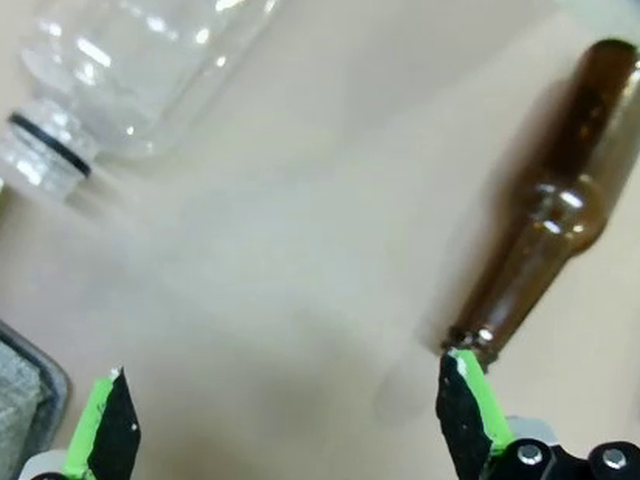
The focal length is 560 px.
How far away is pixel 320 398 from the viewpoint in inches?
10.06

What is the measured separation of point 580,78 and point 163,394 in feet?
0.86

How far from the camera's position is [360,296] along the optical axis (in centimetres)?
26.5

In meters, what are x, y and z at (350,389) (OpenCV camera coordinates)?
(0.015, 0.070, 0.259)

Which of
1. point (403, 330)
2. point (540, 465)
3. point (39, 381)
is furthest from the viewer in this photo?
point (403, 330)

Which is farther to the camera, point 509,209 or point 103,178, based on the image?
point 509,209

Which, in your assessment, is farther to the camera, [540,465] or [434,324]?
[434,324]

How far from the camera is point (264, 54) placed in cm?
26.7

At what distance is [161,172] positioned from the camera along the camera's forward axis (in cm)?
25.2

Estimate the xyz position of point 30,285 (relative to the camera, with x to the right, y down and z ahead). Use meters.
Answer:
(-0.132, 0.021, 0.233)

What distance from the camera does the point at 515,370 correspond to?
0.911 ft

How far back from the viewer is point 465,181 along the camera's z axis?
11.12 inches

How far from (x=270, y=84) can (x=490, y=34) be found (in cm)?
13.1

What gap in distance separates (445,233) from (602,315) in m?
0.11

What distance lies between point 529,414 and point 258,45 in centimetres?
23.6

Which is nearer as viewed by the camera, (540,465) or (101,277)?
(540,465)

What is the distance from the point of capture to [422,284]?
27.2cm

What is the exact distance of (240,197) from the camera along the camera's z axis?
10.15 inches

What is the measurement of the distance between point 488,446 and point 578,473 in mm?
20

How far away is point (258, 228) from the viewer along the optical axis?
0.26 meters

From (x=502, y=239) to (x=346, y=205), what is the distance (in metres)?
0.08

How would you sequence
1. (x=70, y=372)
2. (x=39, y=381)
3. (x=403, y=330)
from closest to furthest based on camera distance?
1. (x=39, y=381)
2. (x=70, y=372)
3. (x=403, y=330)

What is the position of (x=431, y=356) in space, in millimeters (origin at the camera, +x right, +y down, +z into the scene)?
(55, 57, 269)
